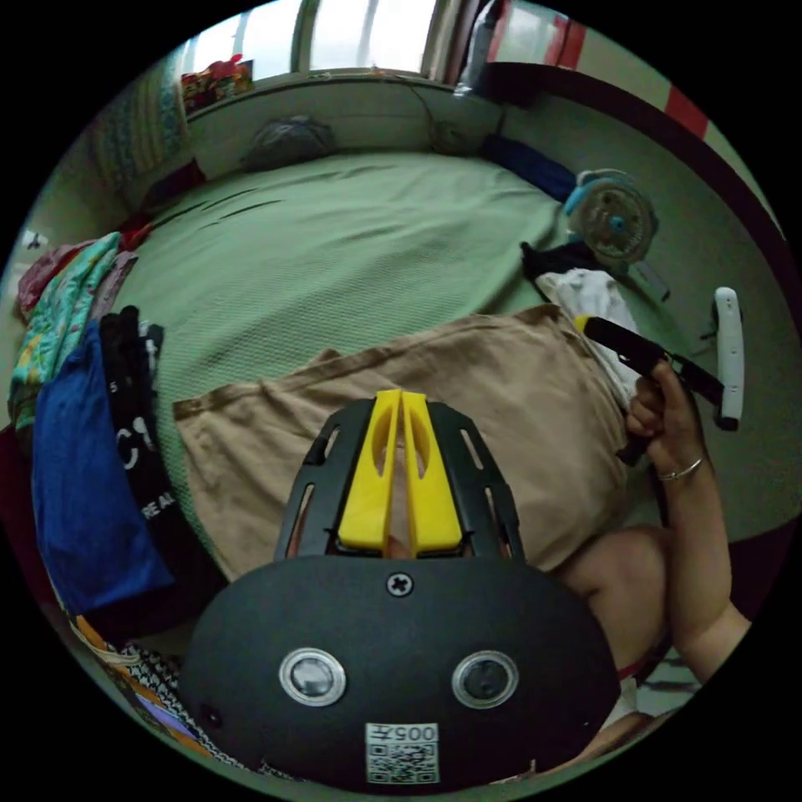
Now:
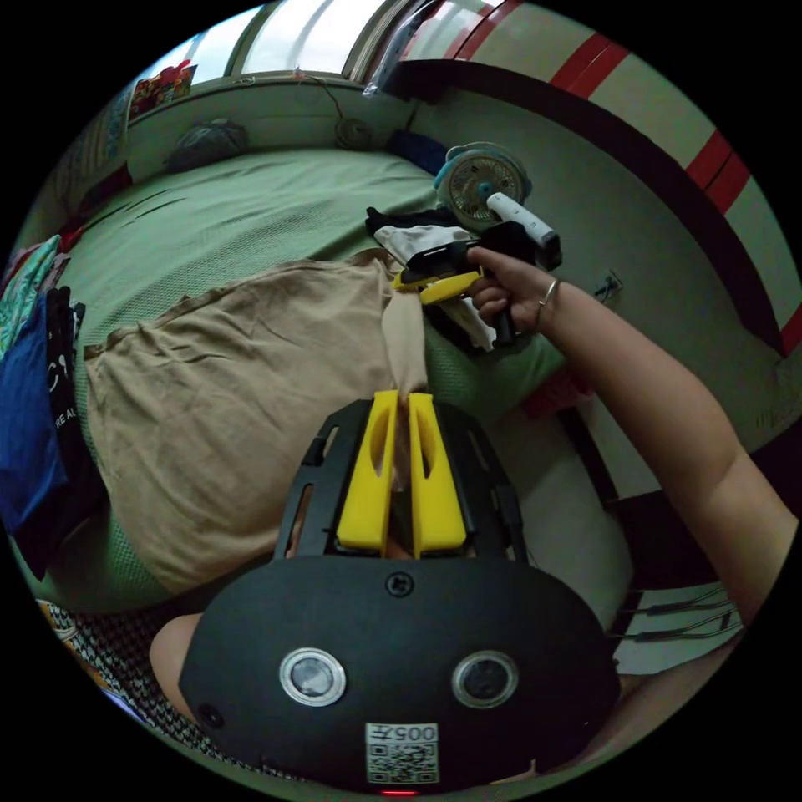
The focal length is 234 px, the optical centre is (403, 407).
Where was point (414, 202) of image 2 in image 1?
[549, 230]
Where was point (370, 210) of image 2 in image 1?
[524, 247]
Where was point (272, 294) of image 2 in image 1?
[451, 362]
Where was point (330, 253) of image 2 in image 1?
[496, 302]
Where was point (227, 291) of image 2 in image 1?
[394, 353]
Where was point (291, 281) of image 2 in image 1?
[472, 346]
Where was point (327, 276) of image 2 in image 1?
[503, 338]
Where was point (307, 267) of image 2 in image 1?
[484, 326]
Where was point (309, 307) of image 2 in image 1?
[495, 383]
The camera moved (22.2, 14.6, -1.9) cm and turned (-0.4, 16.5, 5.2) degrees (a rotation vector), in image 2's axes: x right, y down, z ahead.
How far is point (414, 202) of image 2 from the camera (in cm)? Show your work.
In image 1: (549, 230)
Lens distortion: too large to triangulate
Estimated depth ~ 72.1 cm
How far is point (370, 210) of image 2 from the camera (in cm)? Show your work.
In image 1: (524, 247)
Lens distortion: too large to triangulate
Estimated depth ~ 54.5 cm
